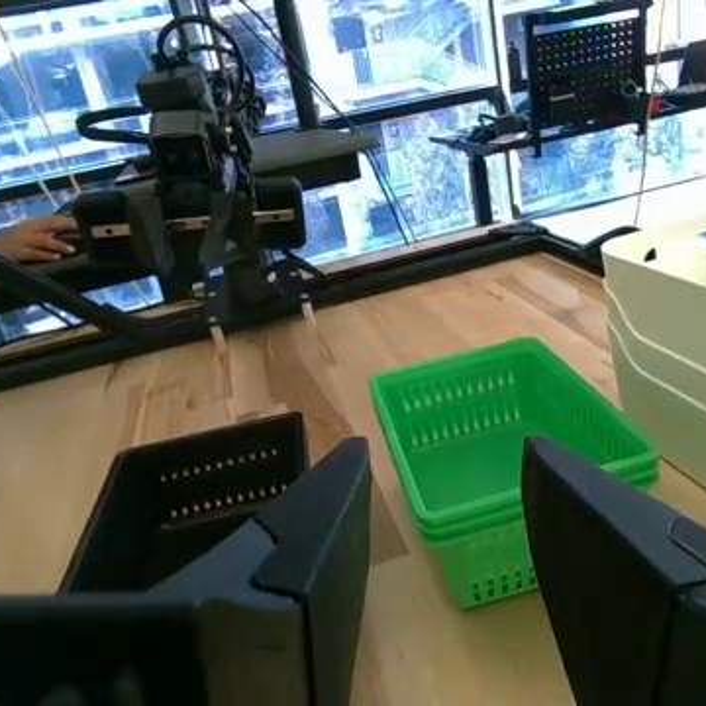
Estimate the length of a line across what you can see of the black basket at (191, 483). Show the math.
Real size ≈ 14.9 cm
Edge pixels: (72, 565), (295, 412)
Size in pixels = √((295 − 72)² + (565 − 412)²) = 270 px
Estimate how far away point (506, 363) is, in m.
0.438
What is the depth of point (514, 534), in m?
0.292
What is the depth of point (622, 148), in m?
3.398
